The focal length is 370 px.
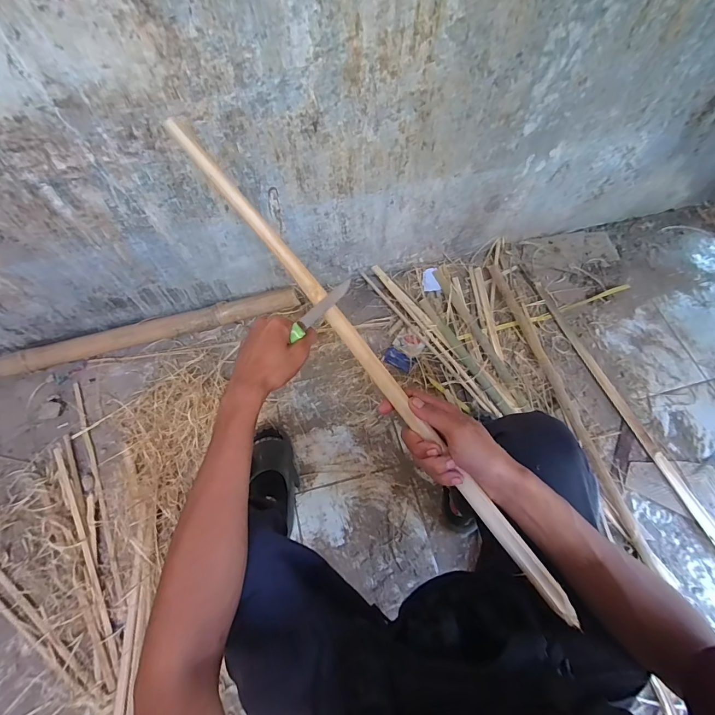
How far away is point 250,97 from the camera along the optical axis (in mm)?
688

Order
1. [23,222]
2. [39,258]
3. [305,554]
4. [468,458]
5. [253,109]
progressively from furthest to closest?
1. [39,258]
2. [23,222]
3. [253,109]
4. [305,554]
5. [468,458]

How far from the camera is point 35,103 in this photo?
2.012 ft

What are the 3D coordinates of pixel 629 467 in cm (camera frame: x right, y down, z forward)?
(72.3, 29.3, 99.6)

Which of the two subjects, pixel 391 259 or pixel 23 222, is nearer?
pixel 23 222

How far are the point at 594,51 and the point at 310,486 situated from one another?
1.177 meters

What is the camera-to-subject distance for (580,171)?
1.082 m

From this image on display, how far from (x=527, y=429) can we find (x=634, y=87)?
3.131 ft

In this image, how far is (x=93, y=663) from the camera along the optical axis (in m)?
0.842

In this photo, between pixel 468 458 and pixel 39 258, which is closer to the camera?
pixel 468 458

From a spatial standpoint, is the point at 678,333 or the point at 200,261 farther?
the point at 678,333

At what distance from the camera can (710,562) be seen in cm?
91.4

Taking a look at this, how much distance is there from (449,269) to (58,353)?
1245mm

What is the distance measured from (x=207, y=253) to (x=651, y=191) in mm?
1456

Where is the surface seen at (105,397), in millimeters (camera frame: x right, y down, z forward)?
(-732, 115, 1089)

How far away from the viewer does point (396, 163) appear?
0.894 m

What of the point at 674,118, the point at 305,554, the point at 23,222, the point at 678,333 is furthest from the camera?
the point at 678,333

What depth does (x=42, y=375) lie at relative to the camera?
1112 mm

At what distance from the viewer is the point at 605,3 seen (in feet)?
2.323

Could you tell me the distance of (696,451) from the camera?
102.1cm

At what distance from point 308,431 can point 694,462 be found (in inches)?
41.22

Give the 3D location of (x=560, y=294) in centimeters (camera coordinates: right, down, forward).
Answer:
(66.0, -20.6, 122.1)

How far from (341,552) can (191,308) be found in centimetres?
83.4
